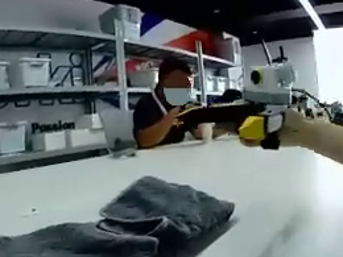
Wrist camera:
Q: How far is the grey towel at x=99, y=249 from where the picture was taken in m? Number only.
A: 0.28
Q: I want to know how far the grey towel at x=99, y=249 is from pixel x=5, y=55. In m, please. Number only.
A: 2.83
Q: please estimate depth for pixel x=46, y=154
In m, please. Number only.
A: 2.19
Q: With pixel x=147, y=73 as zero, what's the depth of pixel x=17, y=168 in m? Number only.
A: -0.87
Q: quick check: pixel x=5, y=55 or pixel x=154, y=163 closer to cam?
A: pixel x=154, y=163
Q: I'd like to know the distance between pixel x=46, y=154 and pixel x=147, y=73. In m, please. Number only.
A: 1.68
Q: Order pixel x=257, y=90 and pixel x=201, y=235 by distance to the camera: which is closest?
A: pixel x=201, y=235
